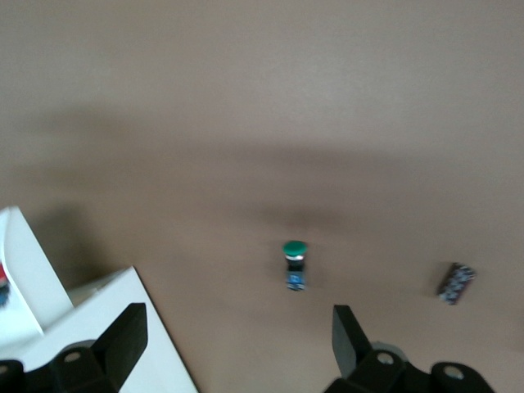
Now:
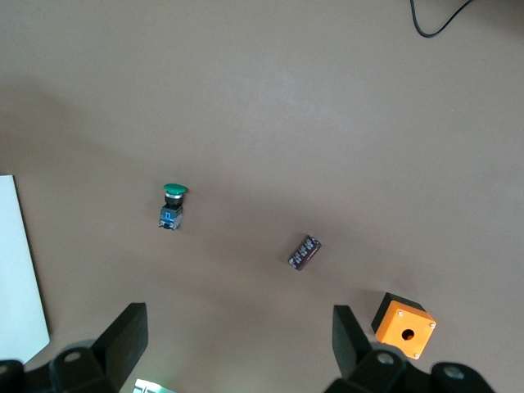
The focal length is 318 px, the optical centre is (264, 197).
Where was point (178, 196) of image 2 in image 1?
[300, 257]
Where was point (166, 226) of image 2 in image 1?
[295, 288]
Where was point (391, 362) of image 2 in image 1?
on the gripper
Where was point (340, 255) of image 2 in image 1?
[500, 278]
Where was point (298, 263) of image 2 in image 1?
[453, 298]
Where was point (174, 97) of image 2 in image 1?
[269, 152]
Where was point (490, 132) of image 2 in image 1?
out of view
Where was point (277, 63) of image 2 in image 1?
[377, 83]
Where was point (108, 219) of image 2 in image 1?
[231, 288]
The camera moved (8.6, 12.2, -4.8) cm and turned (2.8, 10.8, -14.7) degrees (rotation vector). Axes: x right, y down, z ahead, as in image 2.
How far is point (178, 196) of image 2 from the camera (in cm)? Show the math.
Match in image 1: (300, 257)
Lens distortion: small
Corrected for the turn = (300, 257) rotated by (-2.8, -10.8, 14.7) degrees = (222, 273)
Disparity in y = 273 - 196 = 77 px
Pixels from centre = 273 - 197 = 76 px
Depth = (focal length * move down - pixels from centre * move ahead) / disparity = (318 * 12.2 - 76 * (-4.8)) / 77 = (3879.6 - (-364.8)) / 77 = 4244.4 / 77 = 55.1 cm
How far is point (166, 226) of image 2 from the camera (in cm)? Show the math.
Match in image 1: (295, 288)
Lens distortion: small
Corrected for the turn = (295, 288) rotated by (-2.8, -10.8, 14.7) degrees = (209, 303)
Disparity in y = 303 - 226 = 77 px
Pixels from centre = 303 - 197 = 106 px
Depth = (focal length * move down - pixels from centre * move ahead) / disparity = (318 * 12.2 - 106 * (-4.8)) / 77 = (3879.6 - (-508.8)) / 77 = 4388.4 / 77 = 57.0 cm
